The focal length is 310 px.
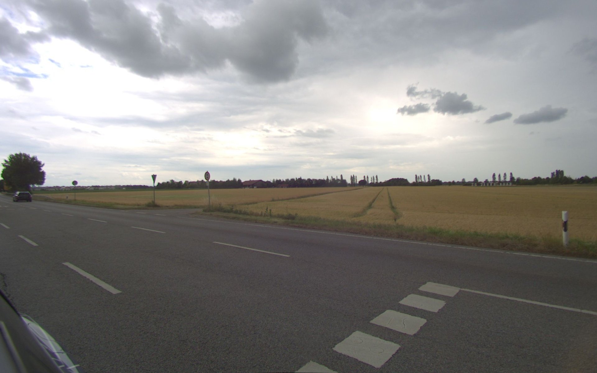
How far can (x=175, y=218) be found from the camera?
17.4m

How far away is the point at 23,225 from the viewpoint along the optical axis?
45.2 feet

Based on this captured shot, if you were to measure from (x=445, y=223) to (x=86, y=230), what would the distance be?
49.7 feet

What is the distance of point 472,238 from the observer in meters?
8.76

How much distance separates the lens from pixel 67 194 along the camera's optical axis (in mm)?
39581

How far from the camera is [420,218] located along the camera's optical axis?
1654cm

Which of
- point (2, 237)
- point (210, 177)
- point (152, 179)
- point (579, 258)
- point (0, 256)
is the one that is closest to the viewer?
point (579, 258)

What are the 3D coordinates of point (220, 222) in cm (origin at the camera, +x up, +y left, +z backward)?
(-174, 354, -1494)

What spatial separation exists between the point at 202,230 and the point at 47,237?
4769 millimetres

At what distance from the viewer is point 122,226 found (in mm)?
13366

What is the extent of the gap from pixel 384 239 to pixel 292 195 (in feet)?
203

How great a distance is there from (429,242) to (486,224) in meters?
6.68

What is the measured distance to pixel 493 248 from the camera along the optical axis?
26.1 feet

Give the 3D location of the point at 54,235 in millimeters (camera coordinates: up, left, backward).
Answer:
(-1632, 7984, -10367)

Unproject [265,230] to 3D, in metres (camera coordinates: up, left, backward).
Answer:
(-1.66, 1.07, -11.85)

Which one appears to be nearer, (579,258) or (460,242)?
(579,258)

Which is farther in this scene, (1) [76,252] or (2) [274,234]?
(2) [274,234]

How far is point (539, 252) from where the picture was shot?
7231 mm

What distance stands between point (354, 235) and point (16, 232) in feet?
39.6

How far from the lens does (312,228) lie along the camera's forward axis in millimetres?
12571

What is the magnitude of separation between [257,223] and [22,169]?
93.5 m

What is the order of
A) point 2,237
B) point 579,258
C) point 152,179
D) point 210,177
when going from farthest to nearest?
1. point 152,179
2. point 210,177
3. point 2,237
4. point 579,258

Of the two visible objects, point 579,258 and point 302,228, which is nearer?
point 579,258
